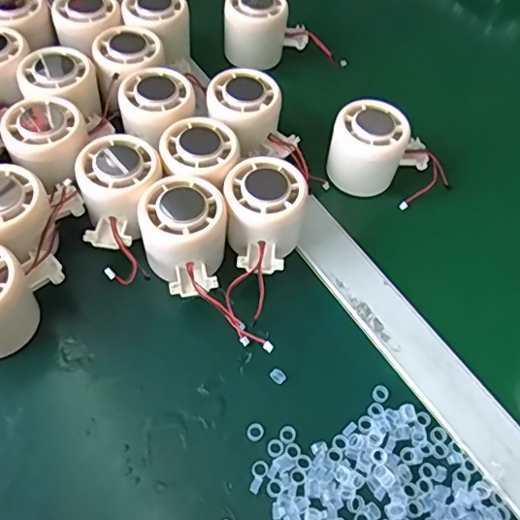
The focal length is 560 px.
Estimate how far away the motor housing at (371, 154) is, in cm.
42.8
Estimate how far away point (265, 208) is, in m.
0.357
